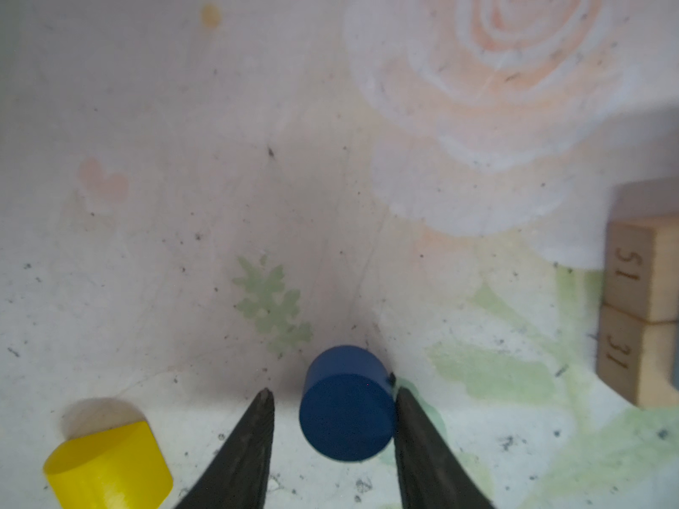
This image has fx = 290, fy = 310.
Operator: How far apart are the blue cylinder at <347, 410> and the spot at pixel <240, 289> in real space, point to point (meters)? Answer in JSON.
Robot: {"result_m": 0.049}
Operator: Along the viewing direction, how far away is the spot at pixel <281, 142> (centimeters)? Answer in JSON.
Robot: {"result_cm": 8.6}
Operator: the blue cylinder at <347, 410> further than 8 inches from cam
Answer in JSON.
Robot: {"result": false}
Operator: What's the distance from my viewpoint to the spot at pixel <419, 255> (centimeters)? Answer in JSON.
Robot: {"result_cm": 9.2}
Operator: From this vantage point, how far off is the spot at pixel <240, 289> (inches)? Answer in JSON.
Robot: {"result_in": 3.8}
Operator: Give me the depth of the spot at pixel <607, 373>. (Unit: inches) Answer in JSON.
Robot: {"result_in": 3.7}
